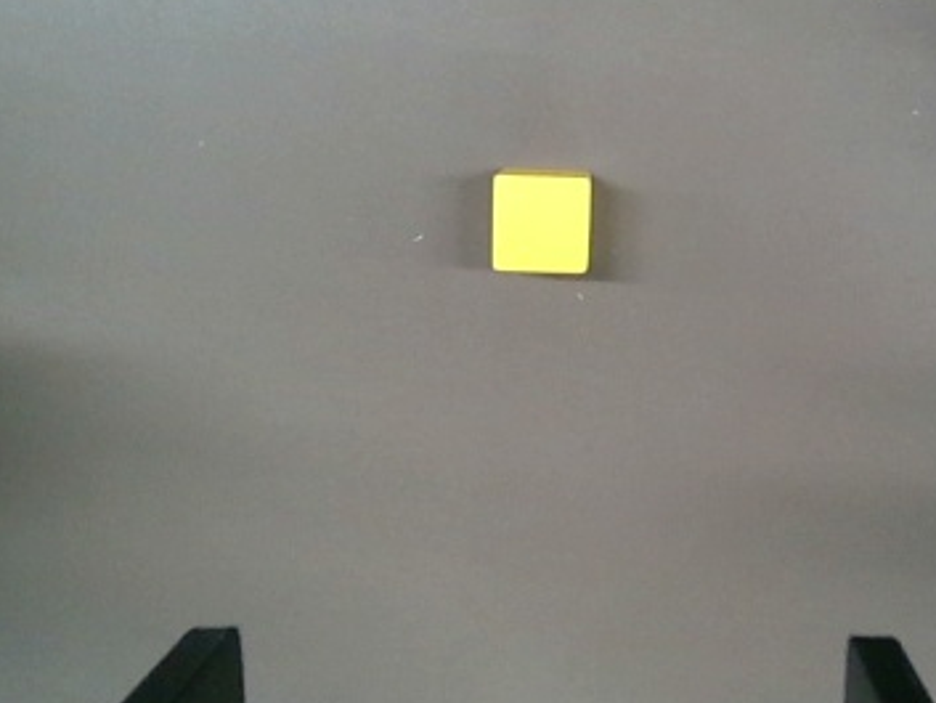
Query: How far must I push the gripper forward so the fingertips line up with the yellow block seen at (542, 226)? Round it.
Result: Approximately 37 centimeters.
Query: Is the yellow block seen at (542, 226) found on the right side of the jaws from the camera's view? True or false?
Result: false
